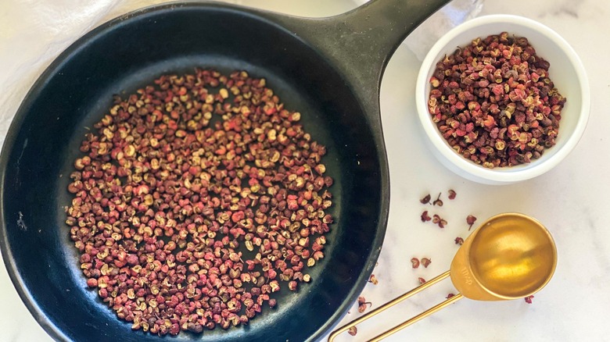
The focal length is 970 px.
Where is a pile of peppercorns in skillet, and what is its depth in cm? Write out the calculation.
Location: (197, 203)
Opposite edges: (105, 301), (286, 109)
Size in pixels = sqrt((286 - 105)^2 + (301 - 109)^2) = 264 px
Physical size: about 13.5 cm
Distance = focal length * physical size / size in pixels = 970 * 13.5 / 264 = 49.6 cm
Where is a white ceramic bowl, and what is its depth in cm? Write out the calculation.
Location: (557, 74)
Opposite edges: (426, 132), (581, 65)
Size in pixels = sqrt((581 - 426)^2 + (132 - 65)^2) = 169 px
Physical size: about 8.2 cm
Distance = focal length * physical size / size in pixels = 970 * 8.2 / 169 = 47.1 cm
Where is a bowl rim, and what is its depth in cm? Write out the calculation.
Location: (501, 172)
Opposite edges: (420, 72), (581, 136)
Size in pixels = sqrt((581 - 420)^2 + (136 - 72)^2) = 173 px
Physical size: about 8.4 cm
Distance = focal length * physical size / size in pixels = 970 * 8.4 / 173 = 47.1 cm
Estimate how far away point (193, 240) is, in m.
0.491
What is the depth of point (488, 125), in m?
0.468
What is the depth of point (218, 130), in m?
0.505
